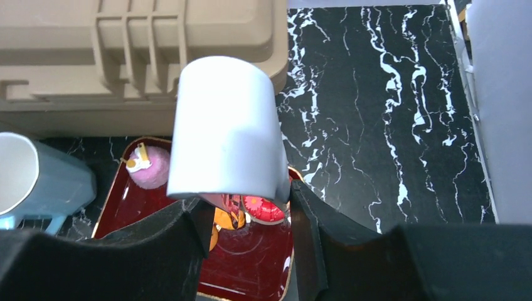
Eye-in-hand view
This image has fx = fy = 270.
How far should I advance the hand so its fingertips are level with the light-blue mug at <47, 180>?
6.9cm.

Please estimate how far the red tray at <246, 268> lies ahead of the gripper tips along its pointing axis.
2.2cm.

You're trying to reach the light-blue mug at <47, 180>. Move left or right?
Left.

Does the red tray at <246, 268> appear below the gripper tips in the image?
Yes.

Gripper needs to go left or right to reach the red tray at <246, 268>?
Left.

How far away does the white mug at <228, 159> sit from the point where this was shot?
9.6cm.

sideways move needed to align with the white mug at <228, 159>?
0.6cm to the left.

